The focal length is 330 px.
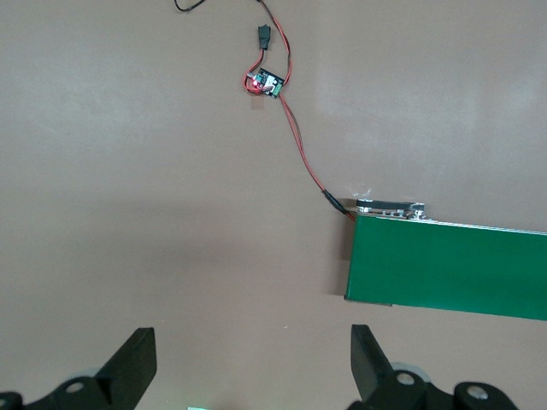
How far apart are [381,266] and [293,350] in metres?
0.261

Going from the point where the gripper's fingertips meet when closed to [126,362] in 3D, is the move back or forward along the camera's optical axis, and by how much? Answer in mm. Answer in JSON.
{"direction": "back", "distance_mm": 44}

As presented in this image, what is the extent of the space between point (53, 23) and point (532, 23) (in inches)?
32.54

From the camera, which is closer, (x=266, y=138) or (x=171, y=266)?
(x=266, y=138)

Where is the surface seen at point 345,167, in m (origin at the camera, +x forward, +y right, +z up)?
(0.604, 0.127, 0.075)

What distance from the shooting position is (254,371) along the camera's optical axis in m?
0.679

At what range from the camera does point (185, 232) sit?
2.097 ft

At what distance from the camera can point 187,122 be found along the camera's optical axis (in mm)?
606

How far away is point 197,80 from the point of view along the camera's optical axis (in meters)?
0.594

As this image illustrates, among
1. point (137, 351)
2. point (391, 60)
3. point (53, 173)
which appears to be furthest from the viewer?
point (53, 173)

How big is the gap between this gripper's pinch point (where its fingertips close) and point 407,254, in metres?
0.452

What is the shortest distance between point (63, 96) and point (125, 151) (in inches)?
5.93

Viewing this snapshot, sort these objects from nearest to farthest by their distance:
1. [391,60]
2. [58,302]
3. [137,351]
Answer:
[137,351] < [391,60] < [58,302]

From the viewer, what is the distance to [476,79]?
0.568 meters

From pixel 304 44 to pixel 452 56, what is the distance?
0.837 feet

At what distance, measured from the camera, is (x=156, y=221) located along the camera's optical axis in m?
0.639

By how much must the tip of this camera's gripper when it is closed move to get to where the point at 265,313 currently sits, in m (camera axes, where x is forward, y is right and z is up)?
(0.492, -0.011, -0.146)

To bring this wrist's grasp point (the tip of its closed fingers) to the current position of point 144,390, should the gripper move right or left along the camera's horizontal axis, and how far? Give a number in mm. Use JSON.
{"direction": "left", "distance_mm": 44}

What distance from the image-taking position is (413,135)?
1.933 feet

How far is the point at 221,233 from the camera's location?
0.635 m

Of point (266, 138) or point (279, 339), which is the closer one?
point (266, 138)

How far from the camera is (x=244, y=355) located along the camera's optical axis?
67.4 centimetres

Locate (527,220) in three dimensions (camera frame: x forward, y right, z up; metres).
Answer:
(0.601, 0.460, -0.022)

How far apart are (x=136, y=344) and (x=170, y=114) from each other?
54.4 cm

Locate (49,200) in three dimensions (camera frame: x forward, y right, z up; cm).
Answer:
(64.3, -44.3, 1.7)

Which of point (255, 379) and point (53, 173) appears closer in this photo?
point (53, 173)

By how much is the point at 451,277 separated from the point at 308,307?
0.859 ft
